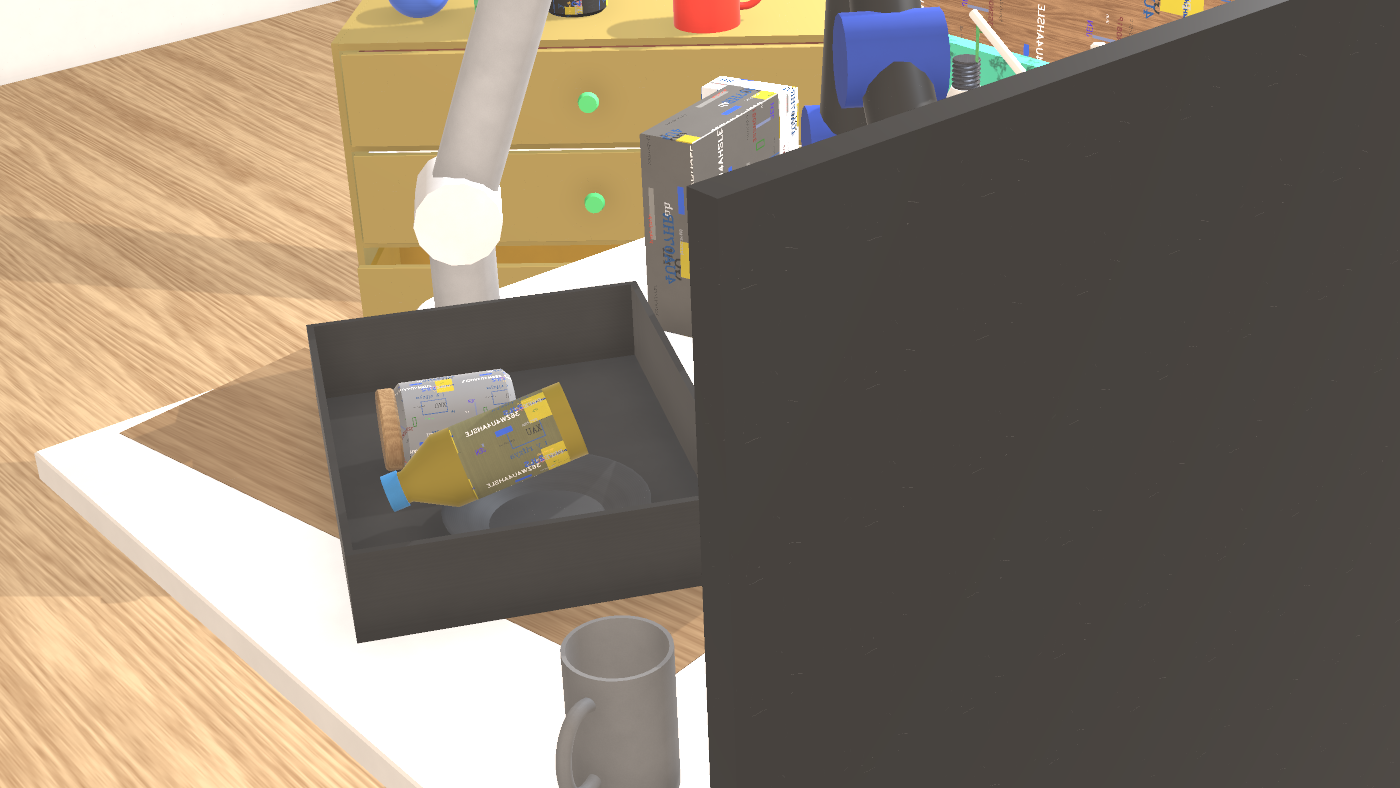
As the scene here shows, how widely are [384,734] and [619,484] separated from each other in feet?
1.094

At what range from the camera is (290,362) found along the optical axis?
181.8 centimetres

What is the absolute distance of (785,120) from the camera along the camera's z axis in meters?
1.910

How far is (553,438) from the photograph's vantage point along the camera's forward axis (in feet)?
4.928

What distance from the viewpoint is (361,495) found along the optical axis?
158.7cm

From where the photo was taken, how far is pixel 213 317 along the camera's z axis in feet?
11.392

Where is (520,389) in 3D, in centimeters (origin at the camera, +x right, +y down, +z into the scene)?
(-16.2, -0.4, 174.6)

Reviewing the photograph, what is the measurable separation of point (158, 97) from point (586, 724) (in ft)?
12.203

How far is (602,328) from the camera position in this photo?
178.1 centimetres

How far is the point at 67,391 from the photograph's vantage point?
127.15 inches

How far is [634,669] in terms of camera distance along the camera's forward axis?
1.253 meters

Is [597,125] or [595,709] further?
[597,125]

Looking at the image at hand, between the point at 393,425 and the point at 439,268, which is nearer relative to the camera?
the point at 393,425

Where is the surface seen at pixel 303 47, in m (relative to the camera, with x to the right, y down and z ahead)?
(-1.008, -0.881, 4.909)

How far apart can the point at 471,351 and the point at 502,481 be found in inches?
10.91

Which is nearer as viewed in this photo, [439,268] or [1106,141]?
[1106,141]

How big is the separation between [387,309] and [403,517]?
1.108 metres
